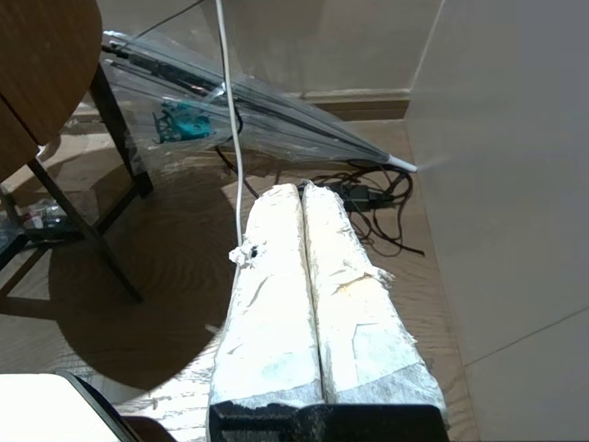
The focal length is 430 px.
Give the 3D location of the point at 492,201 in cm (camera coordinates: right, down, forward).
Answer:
(24.3, -2.4, 54.9)

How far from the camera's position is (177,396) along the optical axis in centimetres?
69.3

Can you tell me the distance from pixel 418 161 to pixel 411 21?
0.806 ft

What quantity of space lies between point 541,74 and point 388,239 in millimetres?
378

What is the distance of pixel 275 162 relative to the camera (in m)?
0.887

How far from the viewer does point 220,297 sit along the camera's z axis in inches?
30.55

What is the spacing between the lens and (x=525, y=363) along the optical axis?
0.485 meters

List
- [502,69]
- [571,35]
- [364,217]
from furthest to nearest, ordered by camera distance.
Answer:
[364,217] → [502,69] → [571,35]

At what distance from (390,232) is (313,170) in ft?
0.658

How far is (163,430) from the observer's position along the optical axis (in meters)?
0.666

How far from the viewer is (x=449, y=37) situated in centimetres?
67.0

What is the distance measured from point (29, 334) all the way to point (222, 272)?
0.357 meters

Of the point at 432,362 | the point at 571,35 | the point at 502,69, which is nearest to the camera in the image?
the point at 571,35

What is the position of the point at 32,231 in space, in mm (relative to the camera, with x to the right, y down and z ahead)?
(-487, 19, 761)

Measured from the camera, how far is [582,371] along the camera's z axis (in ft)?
1.282

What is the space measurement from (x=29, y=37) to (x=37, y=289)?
2.006 ft

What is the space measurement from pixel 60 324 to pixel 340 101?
2.212ft

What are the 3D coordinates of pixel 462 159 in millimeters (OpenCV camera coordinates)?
(239, -88, 633)

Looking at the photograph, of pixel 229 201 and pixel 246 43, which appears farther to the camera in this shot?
pixel 229 201

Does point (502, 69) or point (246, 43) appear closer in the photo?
point (502, 69)

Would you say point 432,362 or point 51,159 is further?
point 51,159

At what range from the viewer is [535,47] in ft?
1.476

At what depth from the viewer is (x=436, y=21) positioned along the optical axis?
2.373 feet
